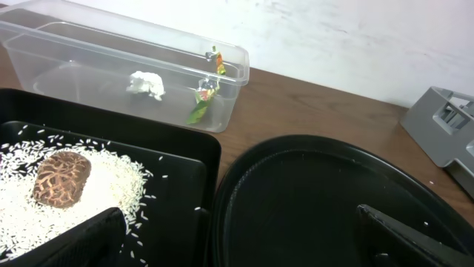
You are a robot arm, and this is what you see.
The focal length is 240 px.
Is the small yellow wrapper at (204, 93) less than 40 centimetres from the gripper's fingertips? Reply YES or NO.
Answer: YES
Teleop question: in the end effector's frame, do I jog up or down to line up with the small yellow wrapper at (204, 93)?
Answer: down
